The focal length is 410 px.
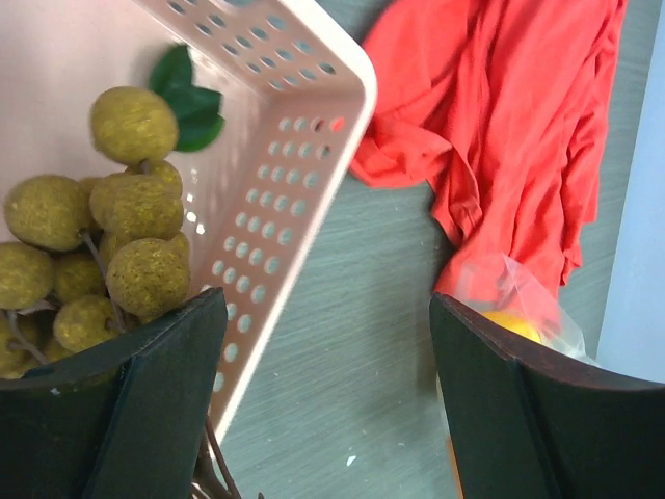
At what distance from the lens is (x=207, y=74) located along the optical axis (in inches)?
8.64

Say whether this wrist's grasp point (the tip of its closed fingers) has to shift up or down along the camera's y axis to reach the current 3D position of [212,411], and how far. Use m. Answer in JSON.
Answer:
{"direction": "down", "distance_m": 0.055}

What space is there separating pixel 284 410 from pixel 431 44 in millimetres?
292

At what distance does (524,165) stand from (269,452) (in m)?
0.323

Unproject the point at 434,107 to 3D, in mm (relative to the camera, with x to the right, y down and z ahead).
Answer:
(79, -111, 313)

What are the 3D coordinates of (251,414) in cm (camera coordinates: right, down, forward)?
(-5.7, 11.5, 28.8)

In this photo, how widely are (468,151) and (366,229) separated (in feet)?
0.338

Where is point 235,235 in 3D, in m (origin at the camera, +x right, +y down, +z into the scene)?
(-0.053, -0.009, 0.223)

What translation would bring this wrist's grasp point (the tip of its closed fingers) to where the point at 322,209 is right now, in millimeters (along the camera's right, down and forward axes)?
(-2, -36, 34)

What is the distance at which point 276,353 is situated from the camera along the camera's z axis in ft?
0.949

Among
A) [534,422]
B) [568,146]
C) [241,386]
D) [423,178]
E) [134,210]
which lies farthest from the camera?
[568,146]

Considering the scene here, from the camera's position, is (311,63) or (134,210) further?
(311,63)

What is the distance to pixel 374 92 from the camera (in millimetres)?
186

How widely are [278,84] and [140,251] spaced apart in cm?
14.1

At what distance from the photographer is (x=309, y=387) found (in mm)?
314

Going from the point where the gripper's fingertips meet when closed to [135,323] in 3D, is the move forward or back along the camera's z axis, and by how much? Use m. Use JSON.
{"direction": "back", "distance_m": 0.024}

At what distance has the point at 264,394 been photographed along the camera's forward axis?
29.1cm

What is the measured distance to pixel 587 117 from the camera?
1.386 feet

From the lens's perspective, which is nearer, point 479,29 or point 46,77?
point 46,77

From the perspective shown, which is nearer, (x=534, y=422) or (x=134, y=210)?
(x=534, y=422)

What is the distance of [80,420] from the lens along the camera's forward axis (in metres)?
0.062

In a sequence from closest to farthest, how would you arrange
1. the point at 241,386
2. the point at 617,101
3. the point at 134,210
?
the point at 134,210 < the point at 241,386 < the point at 617,101

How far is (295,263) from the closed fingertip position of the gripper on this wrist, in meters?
0.037

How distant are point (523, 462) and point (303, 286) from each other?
22.2 centimetres

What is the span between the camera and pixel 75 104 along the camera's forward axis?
0.621ft

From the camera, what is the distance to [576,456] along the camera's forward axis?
6.2 centimetres

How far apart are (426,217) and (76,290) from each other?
27.2 centimetres
